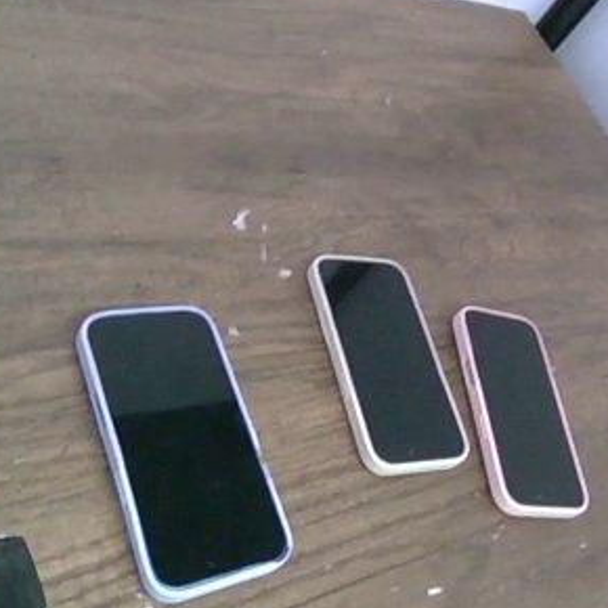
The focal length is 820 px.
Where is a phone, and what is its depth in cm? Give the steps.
Position in the image: (208, 529)
Edges: (142, 310), (224, 585)
Apparent size = √((224 - 142)² + (585 - 310)²) = 287 px
Real size ≈ 15.1 cm
Depth = focal length × real size / apparent size = 820 × 15.1 / 287 = 43.1 cm
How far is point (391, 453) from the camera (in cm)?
47.7
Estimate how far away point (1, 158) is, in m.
0.463
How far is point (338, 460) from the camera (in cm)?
47.0
